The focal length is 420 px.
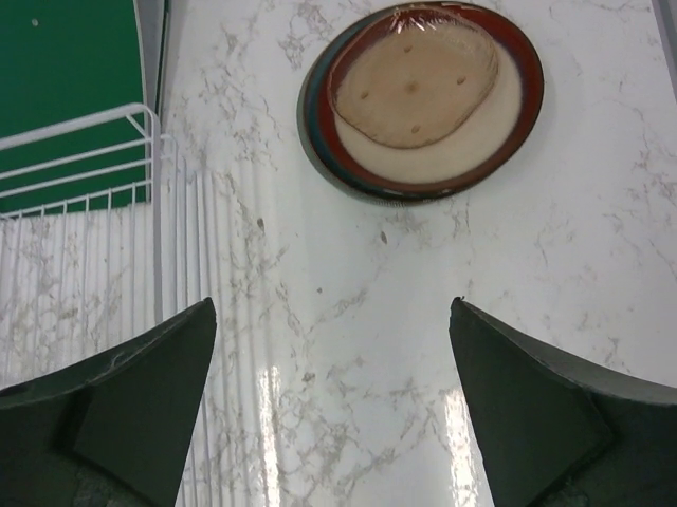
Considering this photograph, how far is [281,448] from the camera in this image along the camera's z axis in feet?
1.24

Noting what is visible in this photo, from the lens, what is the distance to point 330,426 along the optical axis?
37.3 centimetres

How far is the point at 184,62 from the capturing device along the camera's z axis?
50.1cm

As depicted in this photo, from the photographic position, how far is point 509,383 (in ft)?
0.33

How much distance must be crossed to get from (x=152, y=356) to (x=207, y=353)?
0.04 m

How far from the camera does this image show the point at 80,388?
7.6 centimetres

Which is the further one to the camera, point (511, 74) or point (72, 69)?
point (72, 69)

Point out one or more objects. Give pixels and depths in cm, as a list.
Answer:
- plates (423,100): 38.5 cm

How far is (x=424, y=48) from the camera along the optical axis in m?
0.40

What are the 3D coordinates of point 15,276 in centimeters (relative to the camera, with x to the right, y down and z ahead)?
(-37.6, 2.5, 47.9)

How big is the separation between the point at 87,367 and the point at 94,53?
50.3cm

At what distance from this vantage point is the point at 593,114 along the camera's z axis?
0.39 m

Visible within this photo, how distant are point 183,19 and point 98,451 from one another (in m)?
0.57

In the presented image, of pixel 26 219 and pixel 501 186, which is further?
pixel 26 219

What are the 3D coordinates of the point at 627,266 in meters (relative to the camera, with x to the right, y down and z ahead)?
(0.252, 0.011, 0.355)

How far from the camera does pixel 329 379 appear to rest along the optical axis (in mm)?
382

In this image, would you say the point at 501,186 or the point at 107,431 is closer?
the point at 107,431

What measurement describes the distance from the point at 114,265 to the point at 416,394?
347mm
